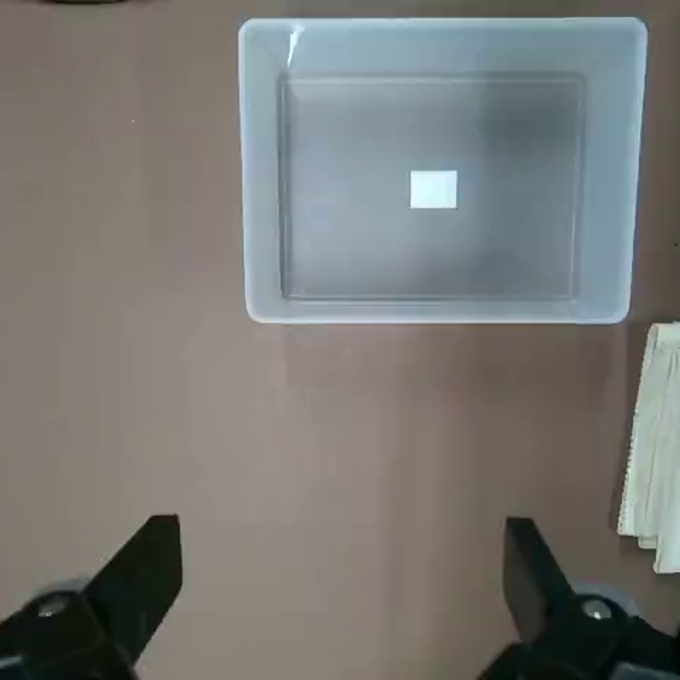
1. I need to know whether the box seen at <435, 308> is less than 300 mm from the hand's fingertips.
no
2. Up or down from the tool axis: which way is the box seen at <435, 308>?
up
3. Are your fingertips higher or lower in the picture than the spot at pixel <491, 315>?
lower
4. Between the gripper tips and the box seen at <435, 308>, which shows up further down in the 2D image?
the gripper tips
